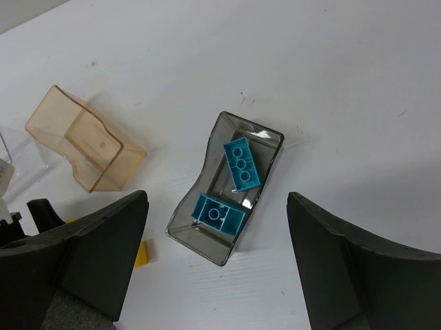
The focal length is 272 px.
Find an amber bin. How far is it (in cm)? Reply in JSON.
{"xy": [86, 148], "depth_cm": 43.6}
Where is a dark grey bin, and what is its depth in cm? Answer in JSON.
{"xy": [198, 185], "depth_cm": 33.8}
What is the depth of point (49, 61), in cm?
48.2
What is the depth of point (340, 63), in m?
0.35
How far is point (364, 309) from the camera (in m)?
0.07
